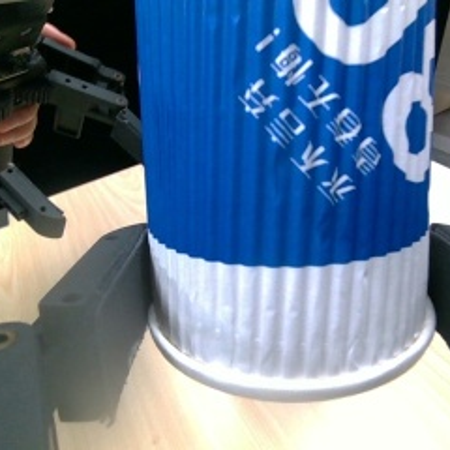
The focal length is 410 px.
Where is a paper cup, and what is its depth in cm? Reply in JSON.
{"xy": [287, 104], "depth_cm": 6.2}
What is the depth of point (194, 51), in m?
0.063
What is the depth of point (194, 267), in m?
0.073
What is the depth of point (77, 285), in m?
0.069
